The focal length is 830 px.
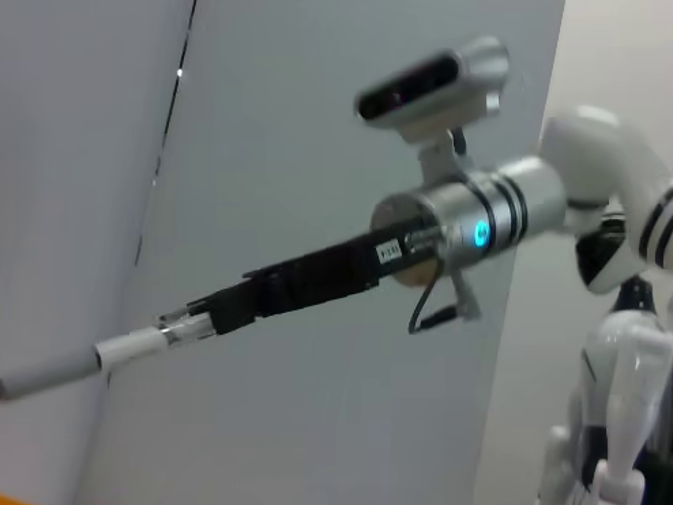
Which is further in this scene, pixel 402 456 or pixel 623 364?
pixel 623 364

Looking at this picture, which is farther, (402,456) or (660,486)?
(660,486)

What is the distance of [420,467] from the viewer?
83.9 cm

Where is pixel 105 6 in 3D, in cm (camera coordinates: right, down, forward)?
(-20.0, -21.4, 71.0)

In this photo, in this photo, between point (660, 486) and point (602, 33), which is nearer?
point (660, 486)

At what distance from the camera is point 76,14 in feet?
2.171

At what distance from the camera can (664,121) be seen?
8.033ft

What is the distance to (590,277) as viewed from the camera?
2132mm

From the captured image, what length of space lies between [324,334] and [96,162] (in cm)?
29.2

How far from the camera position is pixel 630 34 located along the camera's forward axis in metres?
2.487

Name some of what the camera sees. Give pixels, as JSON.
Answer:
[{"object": "pen", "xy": [47, 376]}]

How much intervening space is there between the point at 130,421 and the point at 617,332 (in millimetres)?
1352

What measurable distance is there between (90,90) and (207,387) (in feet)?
1.115

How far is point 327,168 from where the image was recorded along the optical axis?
0.891 metres

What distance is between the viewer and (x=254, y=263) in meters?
0.891

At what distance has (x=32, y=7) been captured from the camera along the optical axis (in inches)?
23.34

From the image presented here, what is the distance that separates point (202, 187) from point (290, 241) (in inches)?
4.69

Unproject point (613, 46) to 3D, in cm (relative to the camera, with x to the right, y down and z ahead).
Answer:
(81.5, -60.9, 249.6)
